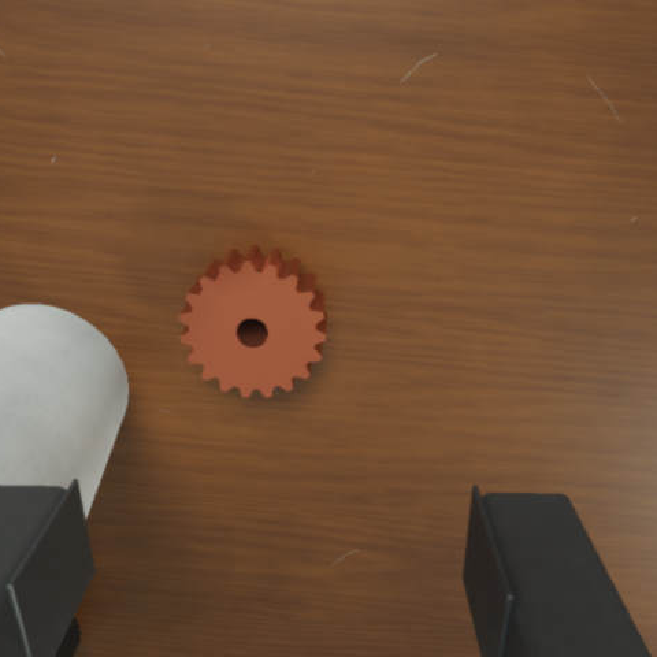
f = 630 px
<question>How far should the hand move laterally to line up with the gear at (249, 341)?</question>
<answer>left by 1.6 centimeters</answer>
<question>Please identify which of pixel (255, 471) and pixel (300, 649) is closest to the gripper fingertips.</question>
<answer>pixel (255, 471)</answer>
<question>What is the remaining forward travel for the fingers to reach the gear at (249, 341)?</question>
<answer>approx. 8.8 centimeters</answer>
